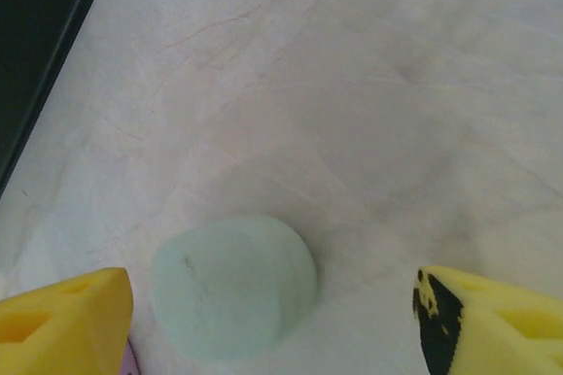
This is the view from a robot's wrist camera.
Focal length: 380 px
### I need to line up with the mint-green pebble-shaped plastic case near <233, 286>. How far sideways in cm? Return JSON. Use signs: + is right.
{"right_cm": -1.0}

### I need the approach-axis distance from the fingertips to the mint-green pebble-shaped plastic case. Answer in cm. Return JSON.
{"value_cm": 1.0}

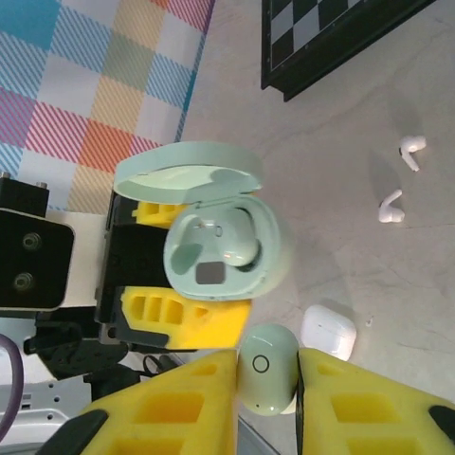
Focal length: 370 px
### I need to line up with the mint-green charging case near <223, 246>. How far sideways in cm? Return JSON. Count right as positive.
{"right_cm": -1.5}

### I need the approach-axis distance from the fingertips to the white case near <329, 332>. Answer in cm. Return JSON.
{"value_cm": 19.8}

